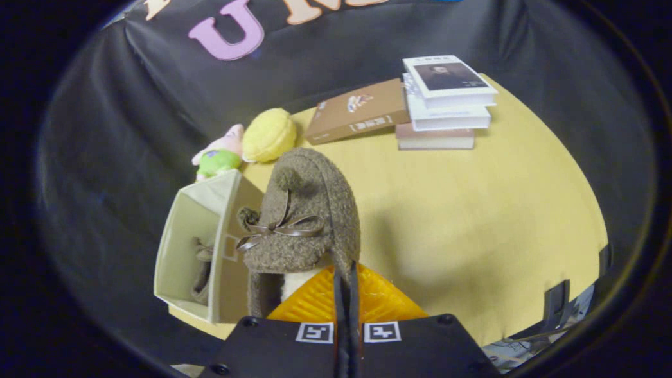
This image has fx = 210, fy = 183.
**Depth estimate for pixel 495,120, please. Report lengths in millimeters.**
370

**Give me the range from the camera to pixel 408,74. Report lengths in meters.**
0.478

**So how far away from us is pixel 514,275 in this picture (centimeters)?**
21.6

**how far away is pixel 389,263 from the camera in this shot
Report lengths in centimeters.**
32.6

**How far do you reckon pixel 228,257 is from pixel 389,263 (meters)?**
0.251

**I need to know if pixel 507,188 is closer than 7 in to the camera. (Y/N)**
N

